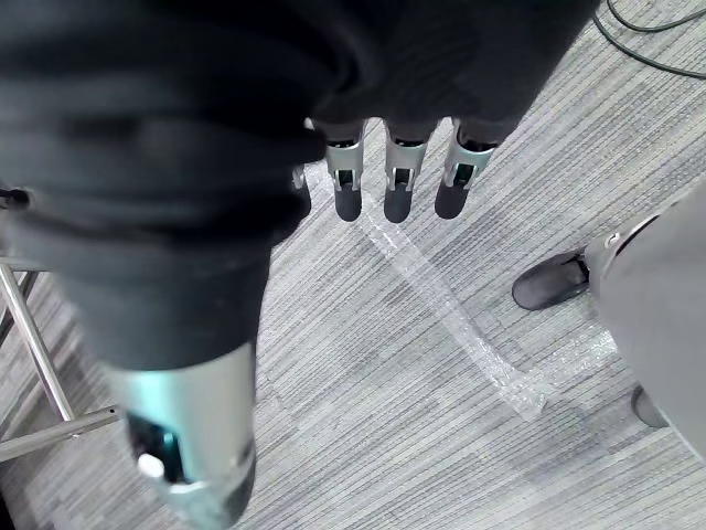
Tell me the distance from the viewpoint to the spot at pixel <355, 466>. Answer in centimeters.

64.6

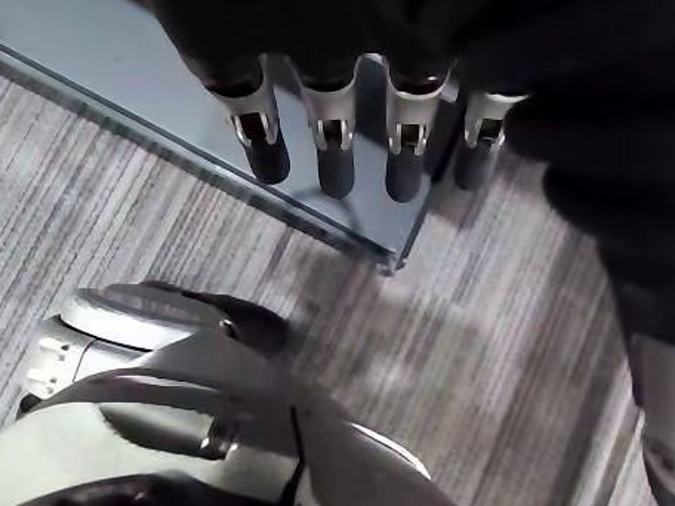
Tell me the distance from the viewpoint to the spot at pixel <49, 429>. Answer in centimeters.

12.7

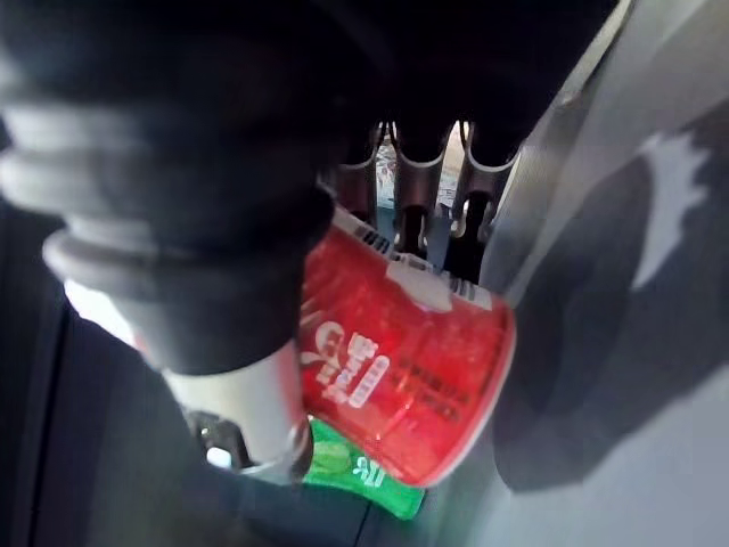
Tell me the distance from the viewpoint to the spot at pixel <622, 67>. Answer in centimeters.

11.0

